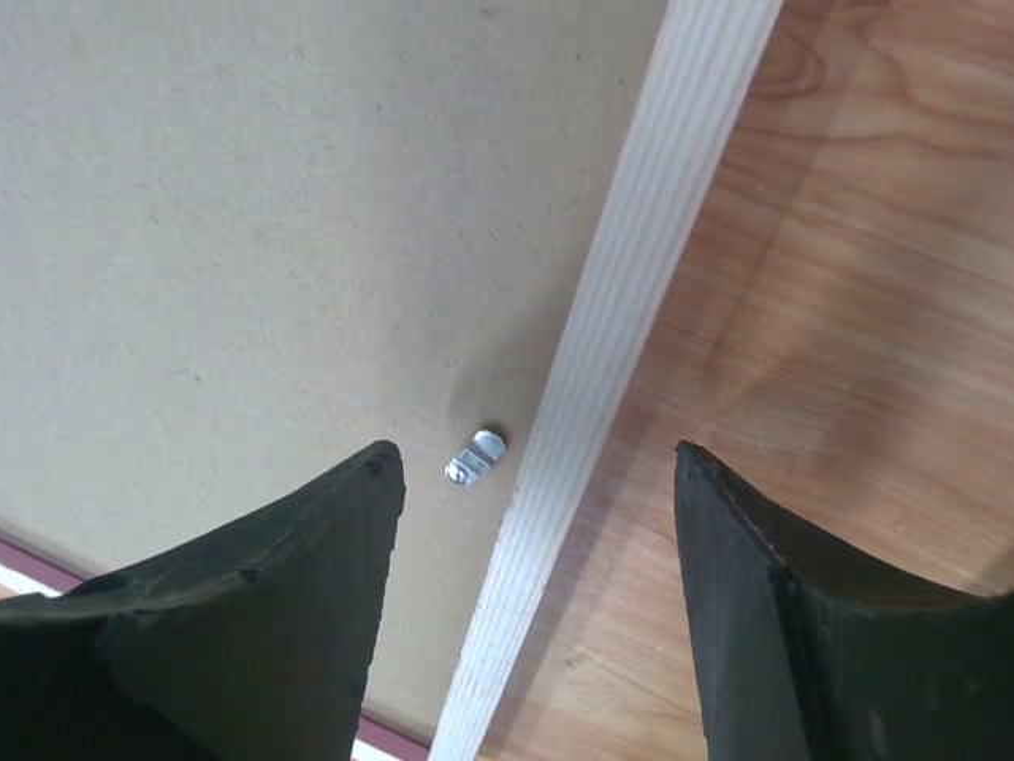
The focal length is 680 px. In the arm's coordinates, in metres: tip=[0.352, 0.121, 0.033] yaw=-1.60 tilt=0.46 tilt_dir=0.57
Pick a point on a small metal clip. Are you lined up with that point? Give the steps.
Small metal clip: at (472, 463)
Spot straight below the gripper: (549, 423)
Error right in the image ~ -0.022 m
Error up in the image ~ -0.018 m
Image right, in the arm's axes = (cos(yaw), sin(yaw)) = (cos(-1.60), sin(-1.60)) = (-0.029, -1.000)
Image up, in the arm's axes = (-sin(yaw), cos(yaw)) = (1.000, -0.029)
Move = error right * image right + error up * image up = -0.022 * (-0.029, -1.000) + (-0.018) * (1.000, -0.029) = (-0.017, 0.023) m
Target = tip + move = (0.352, 0.121) + (-0.017, 0.023) = (0.335, 0.144) m
Length of the move = sqrt((-0.017)**2 + 0.023**2) = 0.029 m
Lined up (within 0.02 m)? 0.029 >= 0.02, so no
